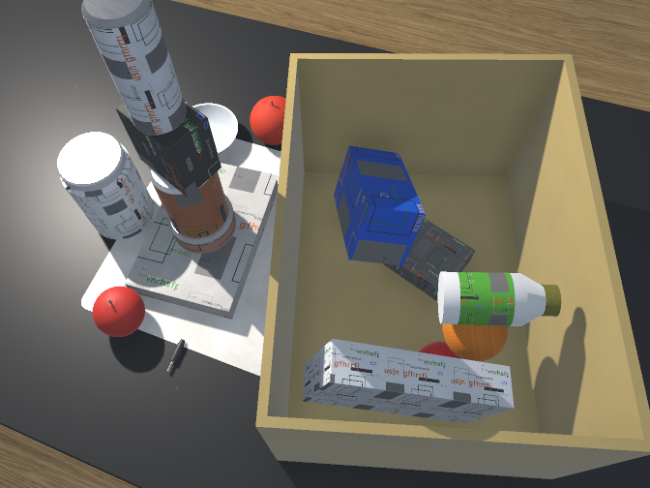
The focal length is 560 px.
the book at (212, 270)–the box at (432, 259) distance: 11.0 inches.
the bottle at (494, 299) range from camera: 20.8 inches.
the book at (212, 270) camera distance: 28.0 inches.
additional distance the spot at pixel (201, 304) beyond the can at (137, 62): 9.8 inches.
